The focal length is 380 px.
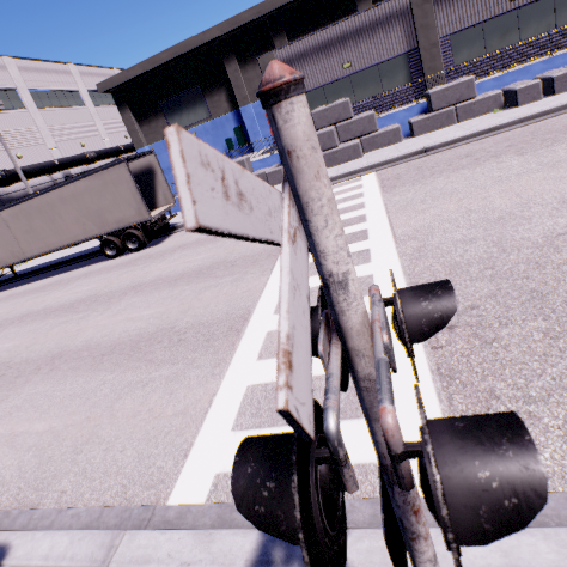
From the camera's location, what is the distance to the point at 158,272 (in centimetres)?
1284

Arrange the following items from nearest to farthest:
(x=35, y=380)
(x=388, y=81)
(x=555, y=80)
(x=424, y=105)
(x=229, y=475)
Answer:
(x=229, y=475) → (x=35, y=380) → (x=555, y=80) → (x=424, y=105) → (x=388, y=81)

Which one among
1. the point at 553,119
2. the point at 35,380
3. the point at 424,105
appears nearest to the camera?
the point at 35,380

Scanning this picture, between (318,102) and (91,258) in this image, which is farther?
(318,102)

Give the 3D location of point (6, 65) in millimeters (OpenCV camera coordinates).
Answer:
(-22185, -17489, 28672)

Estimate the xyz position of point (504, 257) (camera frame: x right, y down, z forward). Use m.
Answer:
(3.54, -0.43, 6.42)

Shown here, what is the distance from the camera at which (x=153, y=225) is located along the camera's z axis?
1853cm

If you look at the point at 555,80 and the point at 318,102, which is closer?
the point at 555,80

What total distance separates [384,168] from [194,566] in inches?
608

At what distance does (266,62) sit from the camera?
817 inches

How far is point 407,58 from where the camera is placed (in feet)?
65.7

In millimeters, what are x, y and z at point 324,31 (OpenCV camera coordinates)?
(2120, -13292, 19910)

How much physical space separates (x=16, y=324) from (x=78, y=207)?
634cm

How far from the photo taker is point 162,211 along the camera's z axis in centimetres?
1733

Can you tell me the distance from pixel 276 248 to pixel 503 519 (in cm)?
1027

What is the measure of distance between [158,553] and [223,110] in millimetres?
31721

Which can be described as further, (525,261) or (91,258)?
(91,258)

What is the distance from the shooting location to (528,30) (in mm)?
18867

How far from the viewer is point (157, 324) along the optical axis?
858 cm

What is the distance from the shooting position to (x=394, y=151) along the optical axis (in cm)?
1747

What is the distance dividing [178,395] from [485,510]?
18.1 ft

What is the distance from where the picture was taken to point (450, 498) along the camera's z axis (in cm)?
77

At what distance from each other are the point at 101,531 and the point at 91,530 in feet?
0.42
